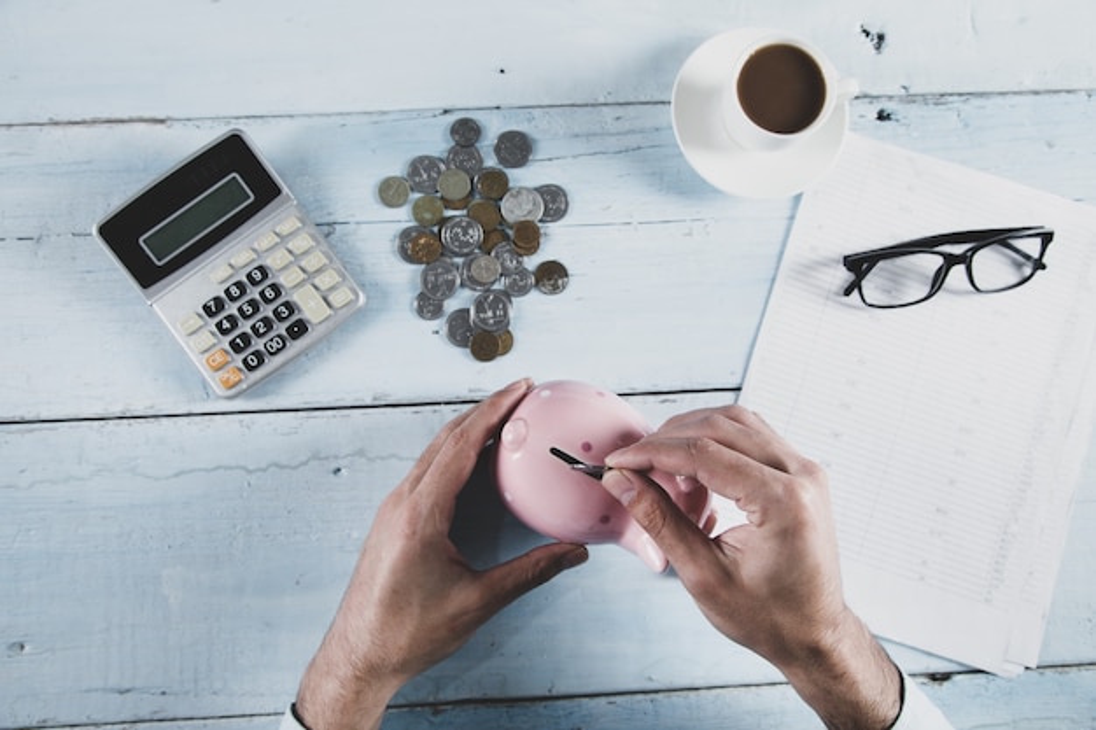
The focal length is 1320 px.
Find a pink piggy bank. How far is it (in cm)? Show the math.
Location: (571, 487)
Edge pixels: (512, 415), (666, 561)
Size in pixels = √((666 - 512)² + (561 - 415)²) = 212 px
True size ≈ 12.2 cm
Depth = focal length × true size / size in pixels = 1320 × 12.2 / 212 = 76.0 cm
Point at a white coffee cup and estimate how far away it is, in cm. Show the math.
Location: (779, 91)
Edge pixels: (723, 119), (834, 69)
Size in pixels = √((834 - 723)² + (119 - 69)²) = 122 px
True size ≈ 7.9 cm
Depth = focal length × true size / size in pixels = 1320 × 7.9 / 122 = 85.5 cm
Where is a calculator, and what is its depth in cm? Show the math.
Location: (231, 263)
Edge pixels: (158, 179), (305, 347)
Size in pixels = √((305 - 158)² + (347 - 179)²) = 223 px
True size ≈ 14.7 cm
Depth = focal length × true size / size in pixels = 1320 × 14.7 / 223 = 87.0 cm
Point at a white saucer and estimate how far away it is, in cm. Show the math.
Location: (725, 149)
Edge pixels: (678, 77), (809, 184)
Size in pixels = √((809 - 678)² + (184 - 77)²) = 169 px
True size ≈ 11.3 cm
Depth = focal length × true size / size in pixels = 1320 × 11.3 / 169 = 88.3 cm
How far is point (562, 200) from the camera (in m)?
0.895
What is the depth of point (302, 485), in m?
0.883
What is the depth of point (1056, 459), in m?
0.900
